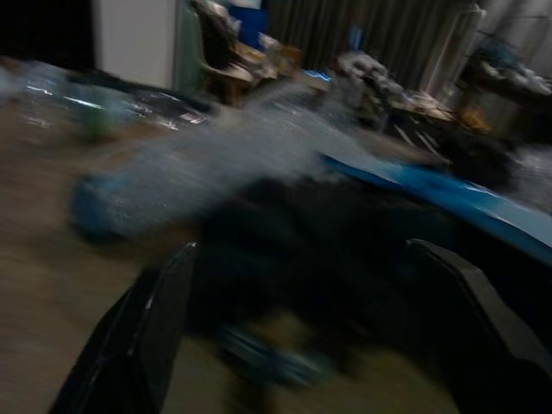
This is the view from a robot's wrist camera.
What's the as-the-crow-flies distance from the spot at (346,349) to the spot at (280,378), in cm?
4.0 centimeters
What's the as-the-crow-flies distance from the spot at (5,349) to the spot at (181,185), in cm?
11.9 centimeters
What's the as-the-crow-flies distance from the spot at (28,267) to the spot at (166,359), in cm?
17.3 centimeters
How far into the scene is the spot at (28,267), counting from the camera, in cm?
20.3 centimeters
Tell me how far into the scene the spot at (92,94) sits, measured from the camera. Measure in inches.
13.4 inches
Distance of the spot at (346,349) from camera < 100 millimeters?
Nope
